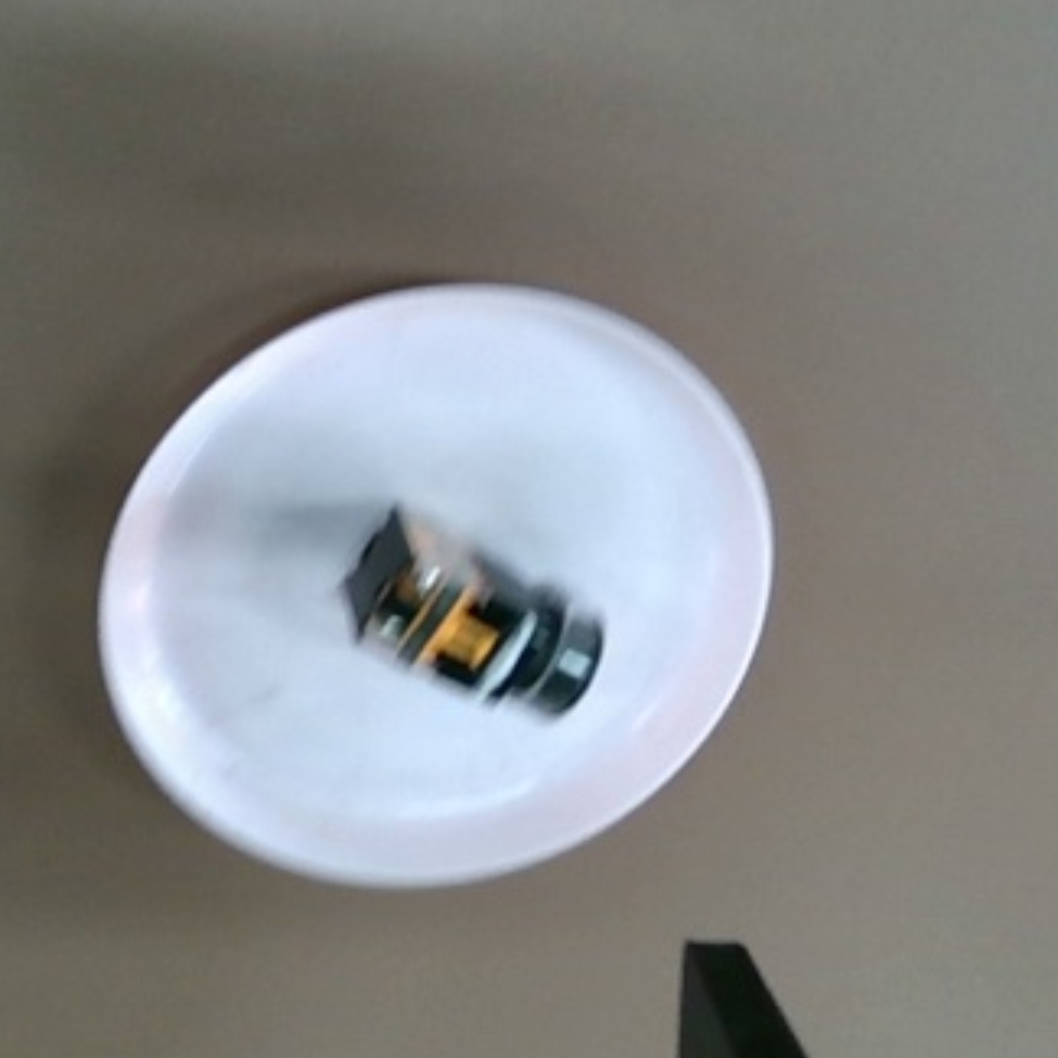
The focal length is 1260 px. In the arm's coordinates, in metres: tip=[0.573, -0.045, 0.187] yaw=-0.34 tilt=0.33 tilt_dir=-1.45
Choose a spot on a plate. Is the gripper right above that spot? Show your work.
Plate: at (522, 418)
Going straight down, the gripper lands at: (246, 456)
Offset right in the image ≈ 0.075 m
Offset up in the image ≈ 0.005 m
Image right, in the arm's axes = (cos(yaw), sin(yaw)) = (cos(-0.34), sin(-0.34)) = (0.943, -0.333)
Image up, in the arm's axes = (-sin(yaw), cos(yaw)) = (0.333, 0.943)
Move = offset right · image right + offset up · image up = 0.075 · (0.943, -0.333) + 0.005 · (0.333, 0.943) = (0.072, -0.020) m
New position = tip + move = (0.573, -0.045) + (0.072, -0.020) = (0.645, -0.065) m
Length of the move = √(0.072² + (-0.020)²) = 0.075 m
Lined up (within 0.02 m)? 0.075 ≥ 0.02, so no
